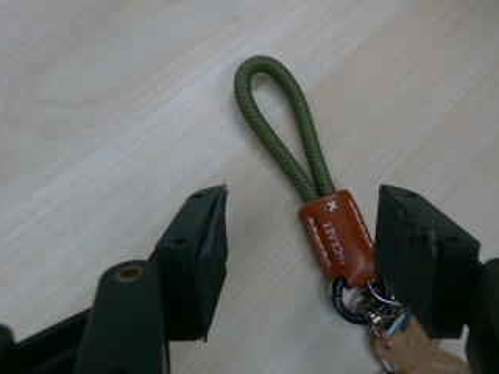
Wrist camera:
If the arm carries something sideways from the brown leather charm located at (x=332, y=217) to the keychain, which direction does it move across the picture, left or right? Right
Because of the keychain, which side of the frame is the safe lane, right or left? Left
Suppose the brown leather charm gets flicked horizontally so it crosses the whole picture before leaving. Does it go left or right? Left
